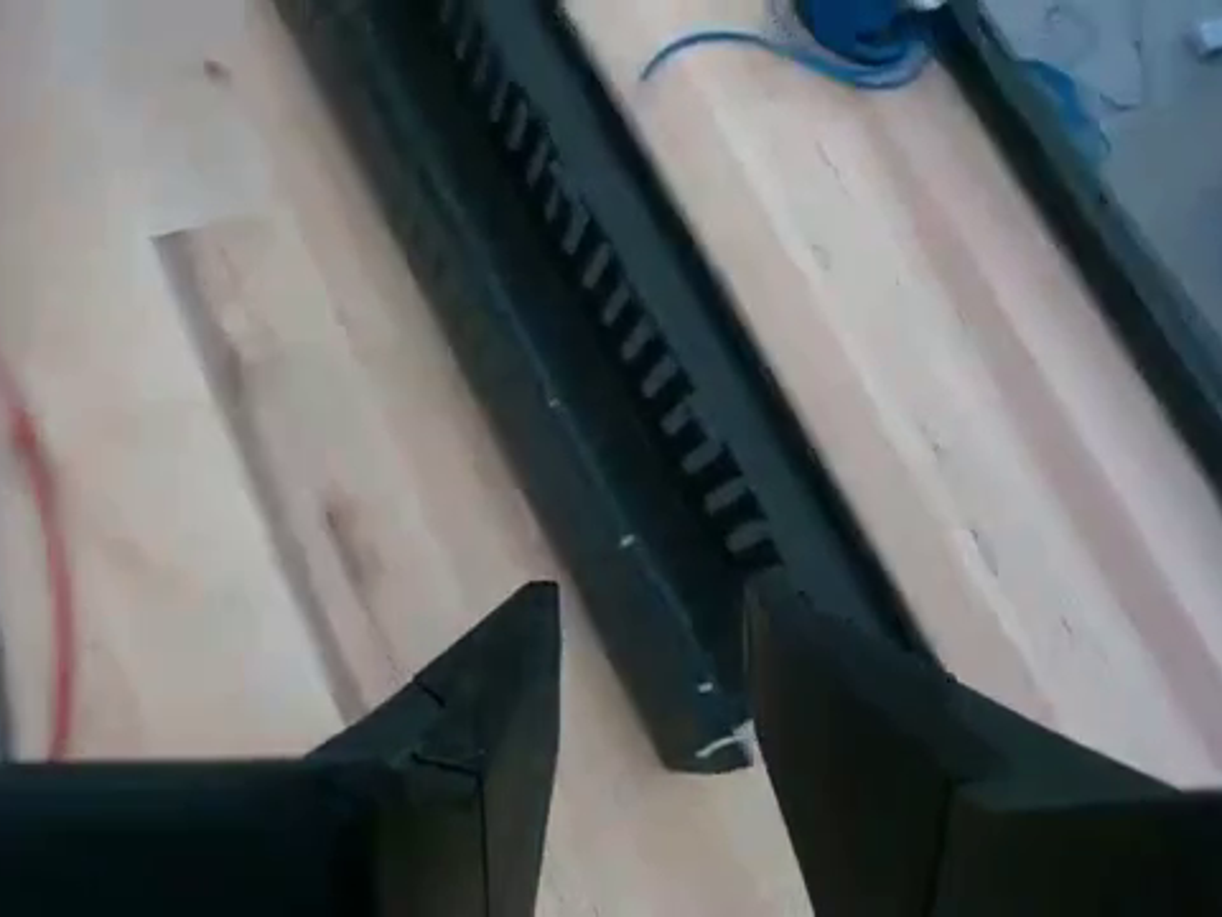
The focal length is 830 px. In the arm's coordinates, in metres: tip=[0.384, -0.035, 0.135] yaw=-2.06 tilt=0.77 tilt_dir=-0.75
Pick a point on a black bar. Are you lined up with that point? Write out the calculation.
Black bar: pixel (596, 383)
Spot straight below the gripper: (492, 706)
Offset right in the picture ≈ 0.030 m
Offset up in the picture ≈ 0.102 m
Picture right, in the arm's axes = (cos(yaw), sin(yaw)) = (cos(-2.06), sin(-2.06)) = (-0.470, -0.883)
Picture up, in the arm's axes = (-sin(yaw), cos(yaw)) = (0.883, -0.470)
Move = offset right × picture right + offset up × picture up = 0.030 × (-0.470, -0.883) + 0.102 × (0.883, -0.470) = (0.076, -0.074) m
Goal = tip + move = (0.384, -0.035) + (0.076, -0.074) = (0.460, -0.109) m
Distance to move = √(0.076² + (-0.074)²) = 0.106 m
Lined up (within 0.02 m)? 0.106 ≥ 0.02, so no
